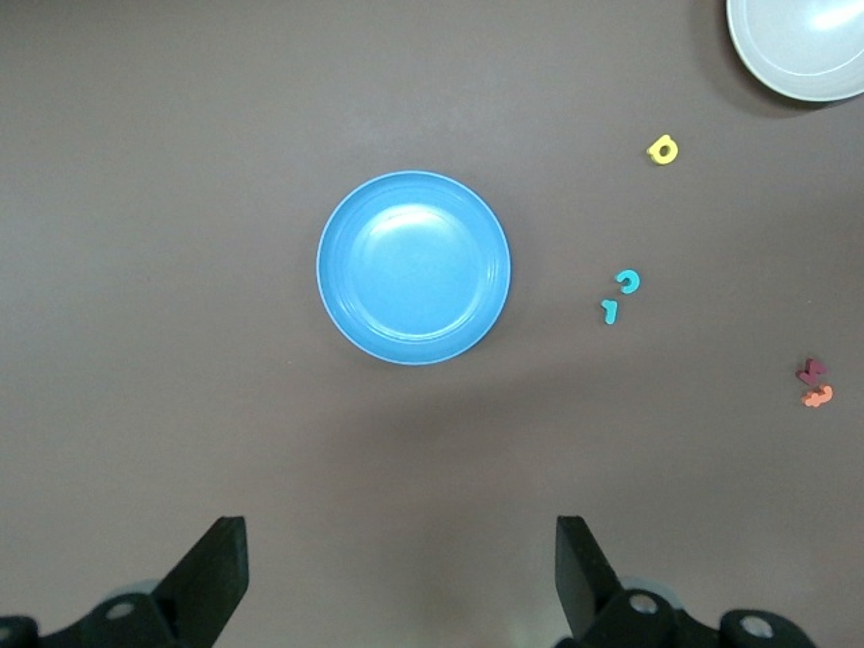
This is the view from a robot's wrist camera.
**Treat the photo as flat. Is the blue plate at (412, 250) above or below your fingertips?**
The blue plate at (412, 250) appears above the fingertips in the photo.

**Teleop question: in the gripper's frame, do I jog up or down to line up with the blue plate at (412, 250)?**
Move the gripper up.

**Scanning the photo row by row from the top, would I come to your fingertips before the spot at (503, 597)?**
Yes.

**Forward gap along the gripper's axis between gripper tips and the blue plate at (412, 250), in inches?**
About 15.5in, forward only.

